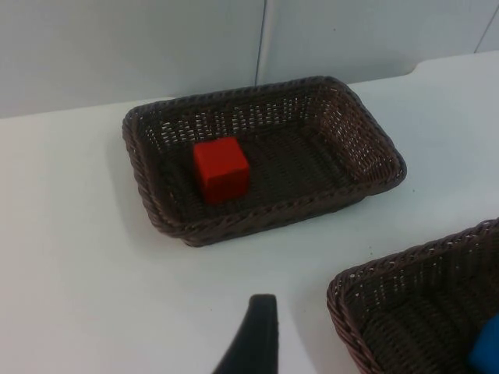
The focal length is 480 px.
Is the width of the red cube near (221, 164) above 5.8 inches?
No
Find the distance between the red cube near (221, 164) and the camera. [inches]
Roughly 20.3 inches
